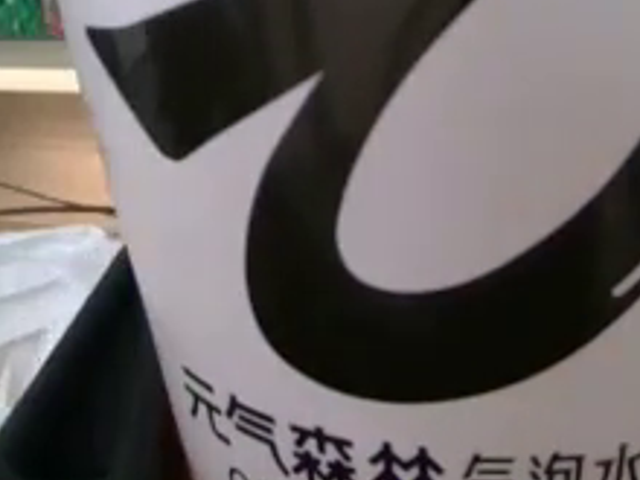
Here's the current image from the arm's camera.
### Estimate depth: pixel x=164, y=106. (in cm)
6.4

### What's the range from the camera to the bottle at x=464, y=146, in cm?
5.8

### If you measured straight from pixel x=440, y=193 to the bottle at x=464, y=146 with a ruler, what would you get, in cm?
0.3

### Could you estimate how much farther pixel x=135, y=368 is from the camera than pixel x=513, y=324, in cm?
3.2

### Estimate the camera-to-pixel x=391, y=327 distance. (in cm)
6.5

